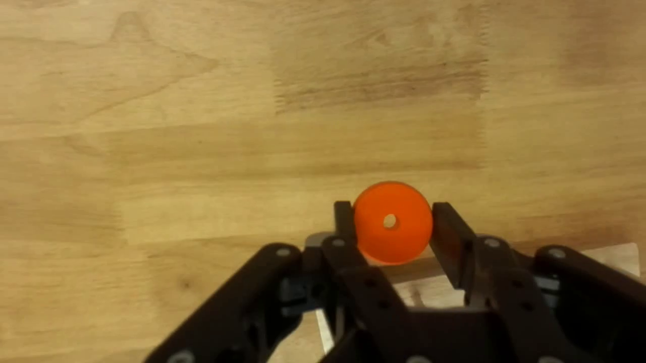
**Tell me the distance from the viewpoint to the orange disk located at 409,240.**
Roughly 16.5cm.

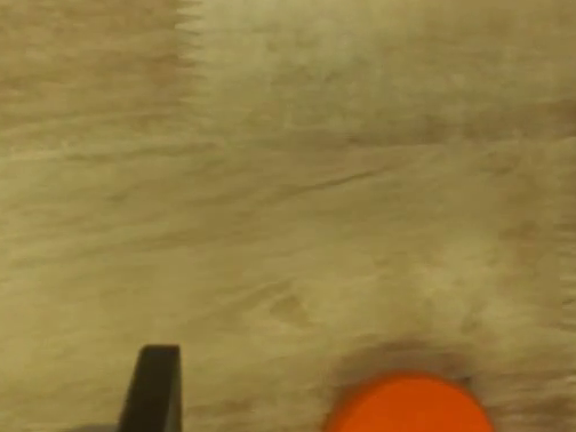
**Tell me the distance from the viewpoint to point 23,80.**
Roughly 17.8cm.

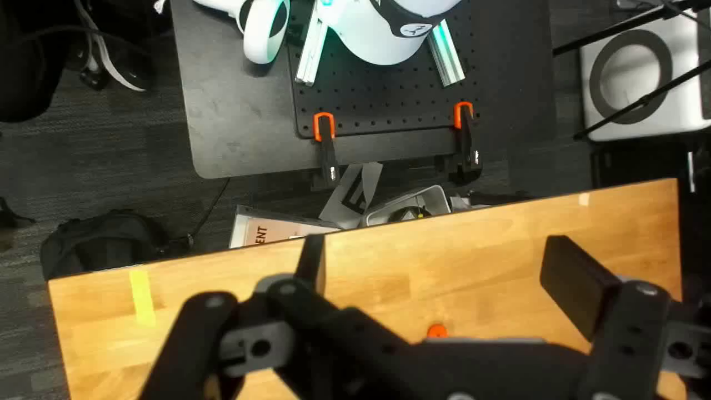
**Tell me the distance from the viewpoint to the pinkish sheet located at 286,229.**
Roughly 106.3cm.

